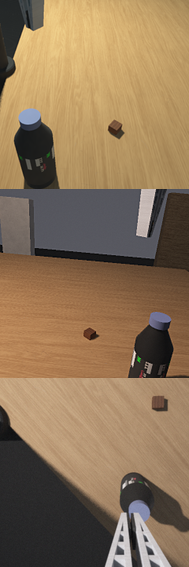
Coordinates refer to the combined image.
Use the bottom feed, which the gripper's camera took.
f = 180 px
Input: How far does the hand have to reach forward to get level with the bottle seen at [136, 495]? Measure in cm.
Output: 13.7 centimetres
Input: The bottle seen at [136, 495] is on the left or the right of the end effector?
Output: right
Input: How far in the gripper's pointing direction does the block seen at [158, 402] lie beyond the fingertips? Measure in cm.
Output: 25.6 centimetres
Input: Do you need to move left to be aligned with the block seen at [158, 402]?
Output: no
